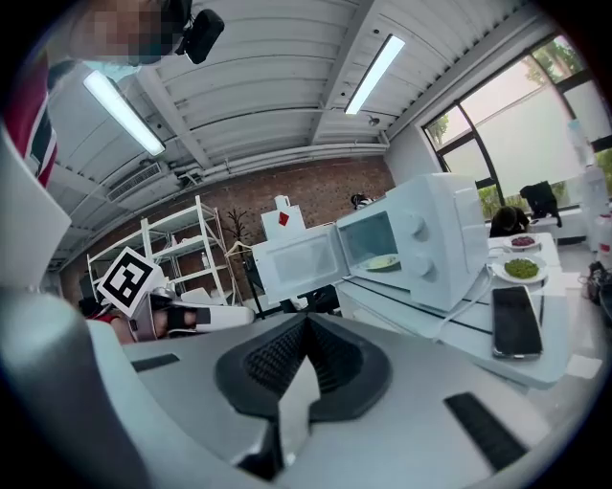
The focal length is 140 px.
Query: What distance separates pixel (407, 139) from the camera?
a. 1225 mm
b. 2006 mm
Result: b. 2006 mm
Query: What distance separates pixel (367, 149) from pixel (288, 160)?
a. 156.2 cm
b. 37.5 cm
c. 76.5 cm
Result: a. 156.2 cm
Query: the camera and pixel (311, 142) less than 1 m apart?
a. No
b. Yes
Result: a. No
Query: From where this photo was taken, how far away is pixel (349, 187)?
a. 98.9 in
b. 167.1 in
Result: a. 98.9 in
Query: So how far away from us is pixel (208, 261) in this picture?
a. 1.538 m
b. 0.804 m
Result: a. 1.538 m
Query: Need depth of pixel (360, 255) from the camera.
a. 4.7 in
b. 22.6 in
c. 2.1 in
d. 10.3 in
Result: b. 22.6 in
